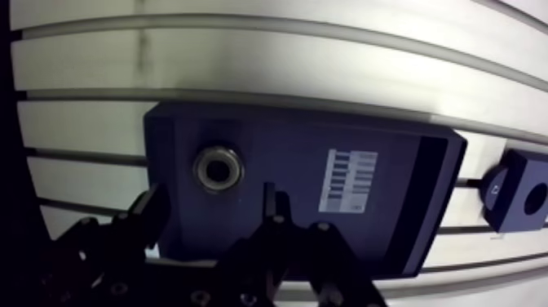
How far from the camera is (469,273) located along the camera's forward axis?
0.924ft

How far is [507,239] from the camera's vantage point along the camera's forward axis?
263 mm

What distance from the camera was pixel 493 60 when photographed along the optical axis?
0.186 m

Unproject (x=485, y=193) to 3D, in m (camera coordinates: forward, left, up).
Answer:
(0.228, -0.190, -0.028)

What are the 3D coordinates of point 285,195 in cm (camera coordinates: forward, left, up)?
(16.2, -0.7, -1.7)

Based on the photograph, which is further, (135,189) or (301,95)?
(135,189)

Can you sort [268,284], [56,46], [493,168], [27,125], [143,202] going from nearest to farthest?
[268,284] → [143,202] → [56,46] → [27,125] → [493,168]

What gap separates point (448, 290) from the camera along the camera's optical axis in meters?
0.279

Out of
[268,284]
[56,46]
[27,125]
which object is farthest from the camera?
[27,125]

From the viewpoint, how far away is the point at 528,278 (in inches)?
11.31

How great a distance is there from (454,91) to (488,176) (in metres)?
0.090

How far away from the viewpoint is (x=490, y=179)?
0.733 feet

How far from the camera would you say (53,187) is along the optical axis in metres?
0.226

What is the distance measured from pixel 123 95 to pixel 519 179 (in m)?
0.323

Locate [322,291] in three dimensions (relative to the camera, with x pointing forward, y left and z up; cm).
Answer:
(10.7, -1.9, -4.7)

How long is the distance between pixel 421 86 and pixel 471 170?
0.306ft

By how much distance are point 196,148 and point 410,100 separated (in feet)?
0.499

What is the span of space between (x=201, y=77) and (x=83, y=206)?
0.158m

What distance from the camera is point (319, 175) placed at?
216 mm

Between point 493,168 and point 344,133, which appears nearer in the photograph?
point 344,133

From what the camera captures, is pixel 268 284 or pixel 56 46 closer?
pixel 268 284

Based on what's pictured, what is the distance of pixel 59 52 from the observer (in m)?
0.179

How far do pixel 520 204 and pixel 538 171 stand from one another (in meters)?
0.034
